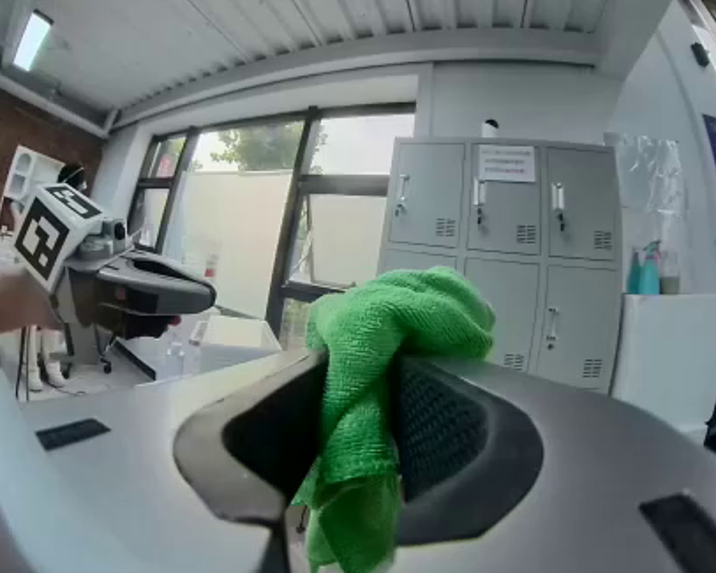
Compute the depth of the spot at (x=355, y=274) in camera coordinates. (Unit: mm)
1930
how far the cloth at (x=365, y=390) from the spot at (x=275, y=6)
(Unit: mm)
2214
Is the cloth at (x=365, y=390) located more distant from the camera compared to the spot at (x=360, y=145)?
No.
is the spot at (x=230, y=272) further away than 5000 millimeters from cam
No.
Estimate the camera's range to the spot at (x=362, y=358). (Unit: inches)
3.7
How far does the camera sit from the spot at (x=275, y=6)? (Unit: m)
1.123
